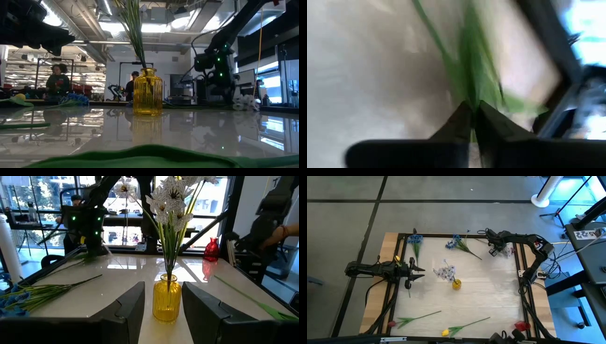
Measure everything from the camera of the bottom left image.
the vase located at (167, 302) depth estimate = 0.325 m
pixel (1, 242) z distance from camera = 1.822 m
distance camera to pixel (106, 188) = 0.514 m
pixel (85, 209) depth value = 0.501 m
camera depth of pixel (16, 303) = 0.347 m
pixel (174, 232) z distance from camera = 0.265 m
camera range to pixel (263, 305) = 0.411 m
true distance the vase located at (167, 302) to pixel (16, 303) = 0.348 m
